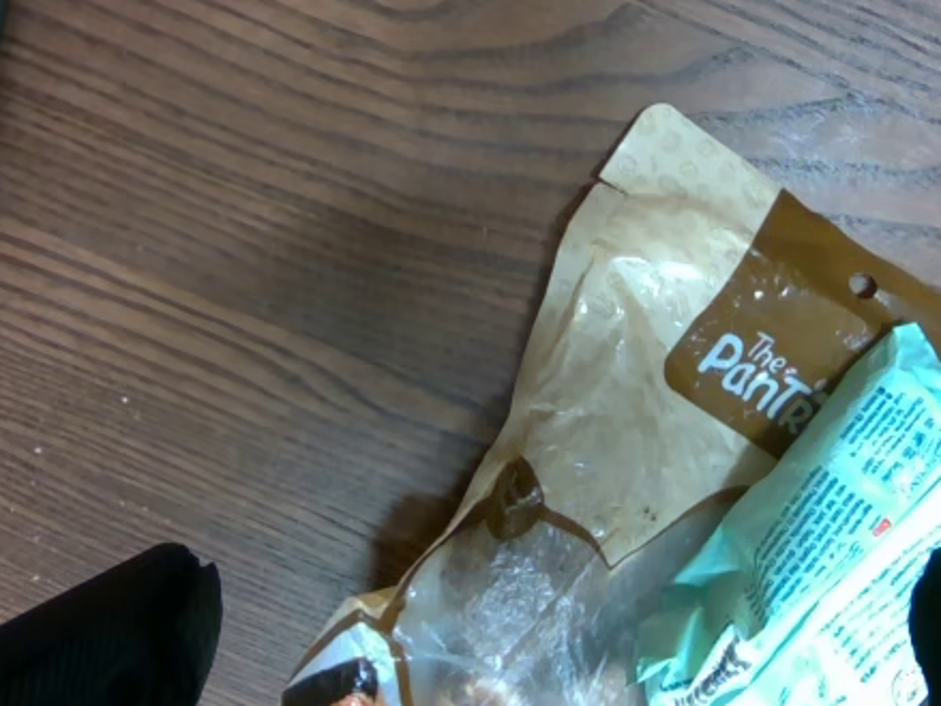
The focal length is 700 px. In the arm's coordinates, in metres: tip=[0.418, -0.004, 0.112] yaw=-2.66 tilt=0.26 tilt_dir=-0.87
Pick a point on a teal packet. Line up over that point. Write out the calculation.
Teal packet: at (774, 638)
Spot straight below the gripper: (557, 399)
Error right in the image ≈ 0.055 m
Error up in the image ≈ -0.055 m
Image right, in the arm's axes = (cos(yaw), sin(yaw)) = (cos(-2.66), sin(-2.66)) = (-0.886, -0.463)
Image up, in the arm's axes = (-sin(yaw), cos(yaw)) = (0.463, -0.886)
Move = error right × image right + error up × image up = 0.055 × (-0.886, -0.463) + (-0.055) × (0.463, -0.886) = (-0.074, 0.023) m
Goal = tip + move = (0.418, -0.004) + (-0.074, 0.023) = (0.344, 0.019) m
Distance to move = √((-0.074)² + 0.023²) = 0.077 m
Lined up to begin with (within 0.02 m)? 0.077 ≥ 0.02, so no
